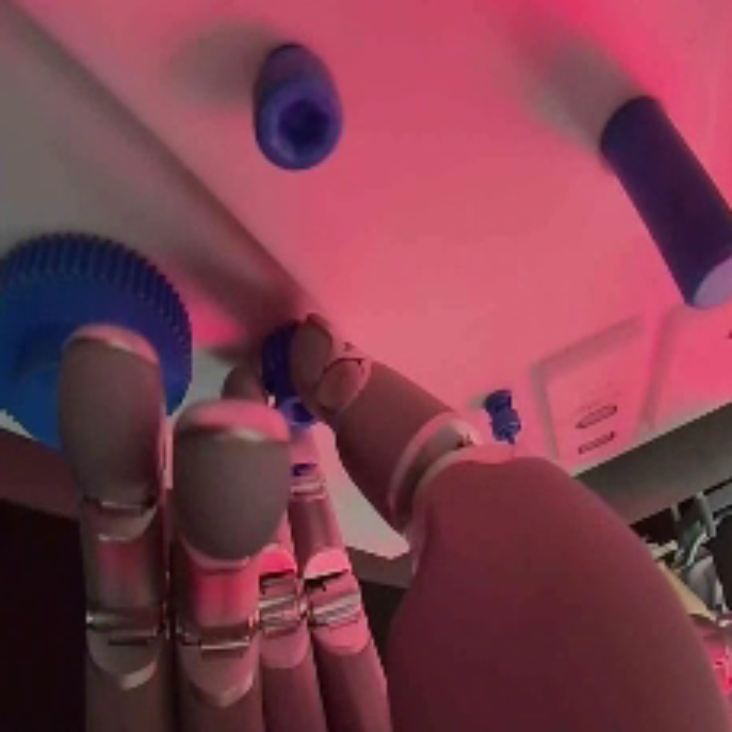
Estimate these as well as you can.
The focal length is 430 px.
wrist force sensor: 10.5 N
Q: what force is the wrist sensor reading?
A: 10.5 N
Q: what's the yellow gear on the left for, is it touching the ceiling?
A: the gear on the left is blue, not yellow
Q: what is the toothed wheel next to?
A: it's next to the robot's fingertips.
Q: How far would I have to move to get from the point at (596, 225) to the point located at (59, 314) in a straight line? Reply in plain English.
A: Measured point to point, the point at (596, 225) and the point located at (59, 314) are 0.134 metres apart.
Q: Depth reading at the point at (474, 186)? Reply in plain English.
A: Looking through the camera, the point at (474, 186) is about 0.094 metres away.
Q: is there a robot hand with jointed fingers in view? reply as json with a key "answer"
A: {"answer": "yes"}
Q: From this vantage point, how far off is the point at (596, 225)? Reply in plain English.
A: From the viewpoint of this photo, the point at (596, 225) is 0.108 metres away.
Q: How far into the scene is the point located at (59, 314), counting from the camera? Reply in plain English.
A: The point located at (59, 314) sits 0.087 metres from the camera.
